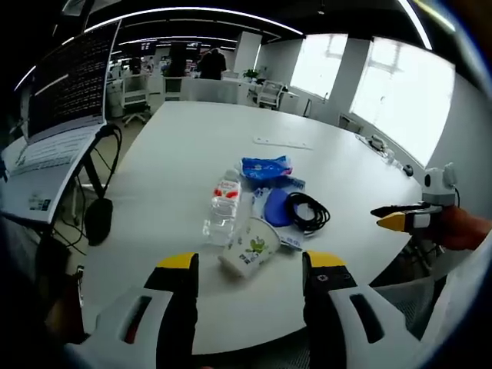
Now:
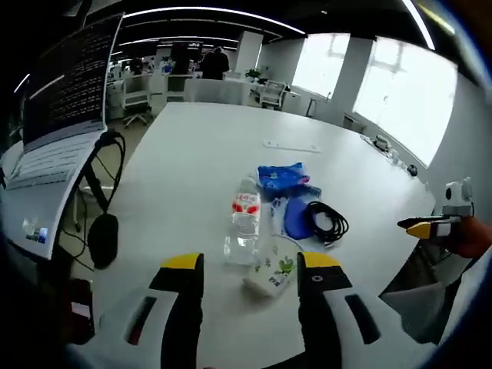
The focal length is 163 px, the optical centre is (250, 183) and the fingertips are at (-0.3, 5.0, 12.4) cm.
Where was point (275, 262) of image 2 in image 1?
[247, 241]
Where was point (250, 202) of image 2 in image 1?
[229, 188]
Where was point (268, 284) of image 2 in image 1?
[241, 263]
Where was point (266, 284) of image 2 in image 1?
[239, 263]
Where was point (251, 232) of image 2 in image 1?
[228, 214]
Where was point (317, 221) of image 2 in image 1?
[298, 211]
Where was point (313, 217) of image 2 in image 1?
[294, 207]
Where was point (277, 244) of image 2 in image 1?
[250, 225]
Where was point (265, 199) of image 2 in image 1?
[248, 188]
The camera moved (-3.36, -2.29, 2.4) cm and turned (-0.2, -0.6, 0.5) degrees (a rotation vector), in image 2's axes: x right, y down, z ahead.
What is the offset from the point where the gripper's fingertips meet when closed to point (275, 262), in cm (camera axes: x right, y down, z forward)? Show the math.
In image 1: (247, 241)
Lens distortion: too large to triangulate
Depth ≈ 19.5 cm
Right of the camera ≈ 3.3 cm
Down from the camera ≈ 10.4 cm
Offset = (right, down, depth) − fingertips = (3.3, 10.4, 19.5) − (-0.3, 5.0, 12.4) = (3.6, 5.4, 7.1) cm
Would closing now pinch that exact spot? no
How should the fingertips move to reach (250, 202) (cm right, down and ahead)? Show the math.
In image 1: (229, 188)
Lens distortion: small
Without the rotation = (229, 188) rotated by (0.2, 0.6, -0.5) degrees = (231, 188)
Parallax in x = 231 − 250 = -19 px
Pixels from centre = 231 − 250 = -19 px
Depth = (focal length × move right − pixels from centre × move ahead) / parallax = (163 × (-3.36) − (-19) × 2.4) / (-19) = (-547.68 − (-45.6)) / (-19) = -502.08 / (-19) = 26.4 cm
Right of the camera ≈ -0.1 cm
Down from the camera ≈ 3.2 cm
Offset = (right, down, depth) − fingertips = (-0.1, 3.2, 26.4) − (-0.3, 5.0, 12.4) = (0.2, -1.8, 14.0) cm
Would closing now pinch that exact spot? no
